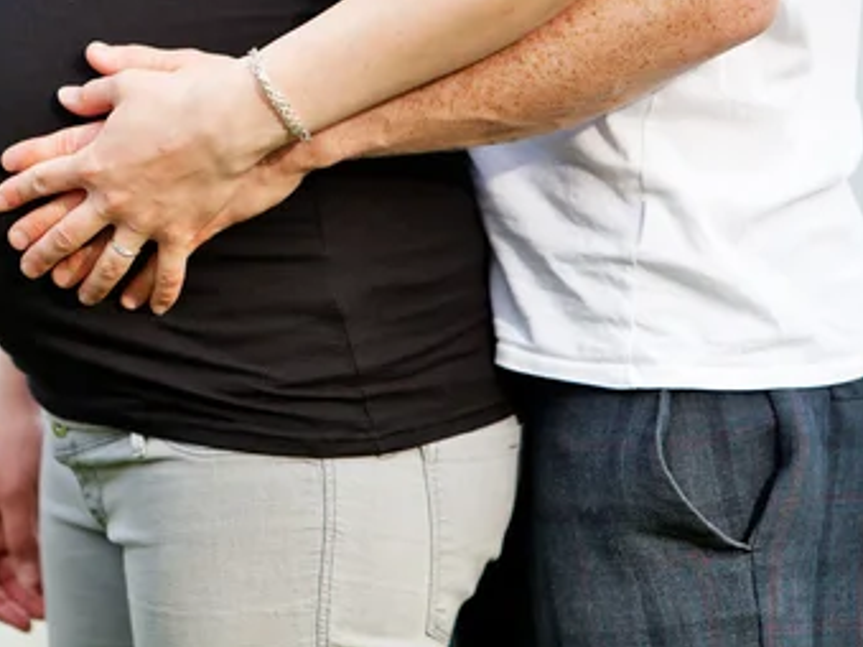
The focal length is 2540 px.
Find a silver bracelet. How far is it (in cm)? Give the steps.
Location: (276, 98)
Edge pixels: (248, 52), (304, 141)
Apparent size = sqrt((304 - 248)**2 + (141 - 52)**2) = 105 px
True size ~ 5.6 cm
Distance from the camera = focal length * true size / apparent size = 2540 * 5.6 / 105 = 135.5 cm
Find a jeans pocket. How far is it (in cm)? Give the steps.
Location: (467, 515)
Edge pixels: (439, 640), (490, 426)
Apparent size = sqrt((490 - 439)**2 + (640 - 426)**2) = 220 px
True size ~ 12.5 cm
Distance from the camera = focal length * true size / apparent size = 2540 * 12.5 / 220 = 144.3 cm
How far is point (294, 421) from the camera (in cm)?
140.2
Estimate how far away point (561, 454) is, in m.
1.438
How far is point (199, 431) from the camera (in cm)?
140.4
